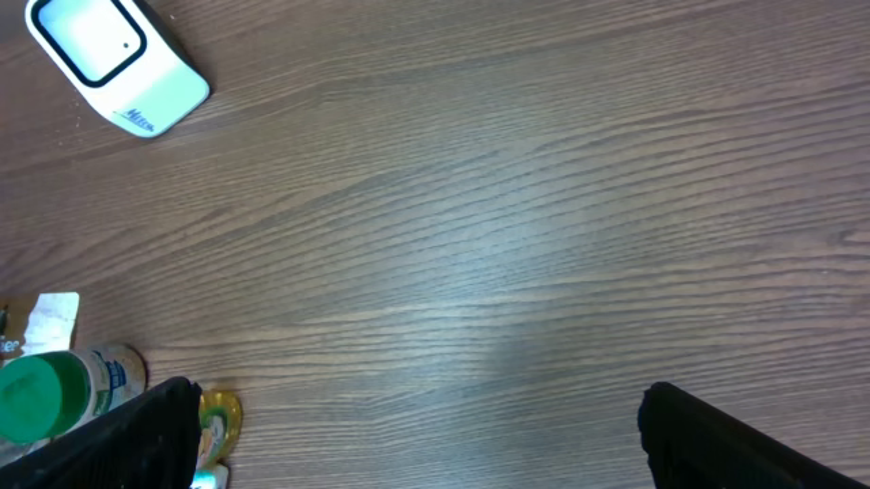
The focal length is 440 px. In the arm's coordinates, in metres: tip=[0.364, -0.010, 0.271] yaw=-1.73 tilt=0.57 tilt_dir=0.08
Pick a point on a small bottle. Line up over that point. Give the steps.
Small bottle: at (64, 387)
Going straight down, the gripper lands at: (481, 324)
Offset right in the picture ≈ -0.316 m
Offset up in the picture ≈ -0.050 m
Picture right, in the arm's axes = (cos(yaw), sin(yaw)) = (cos(-1.73), sin(-1.73)) = (-0.159, -0.987)
Picture up, in the arm's axes = (-sin(yaw), cos(yaw)) = (0.987, -0.159)
Move = offset right × picture right + offset up × picture up = -0.316 × (-0.159, -0.987) + (-0.050) × (0.987, -0.159) = (0.001, 0.320) m
New position = tip + move = (0.364, -0.010) + (0.001, 0.320) = (0.365, 0.310) m
Length of the move = √(0.001² + 0.320²) = 0.320 m
Lined up before moving (within 0.02 m)? 0.320 ≥ 0.02, so no
